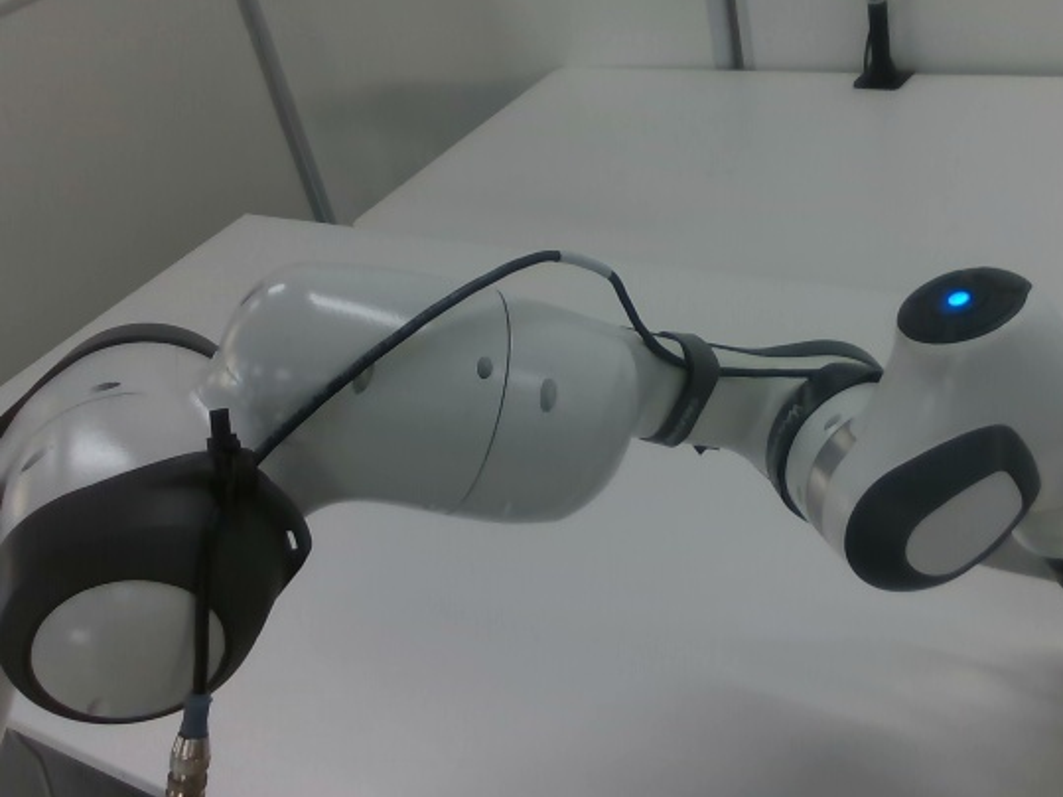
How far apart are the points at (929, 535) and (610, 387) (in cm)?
19.9
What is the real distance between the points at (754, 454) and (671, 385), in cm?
8.5
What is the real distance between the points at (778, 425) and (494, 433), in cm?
23.9
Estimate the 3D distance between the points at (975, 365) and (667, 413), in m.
0.173
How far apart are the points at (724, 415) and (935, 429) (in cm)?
13.2
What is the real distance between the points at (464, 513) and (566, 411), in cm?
7.2
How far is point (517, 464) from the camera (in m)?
0.528
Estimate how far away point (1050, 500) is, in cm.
66.9
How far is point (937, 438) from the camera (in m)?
0.626
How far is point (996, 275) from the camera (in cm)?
64.5
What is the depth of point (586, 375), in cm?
54.2
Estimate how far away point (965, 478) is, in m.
0.618
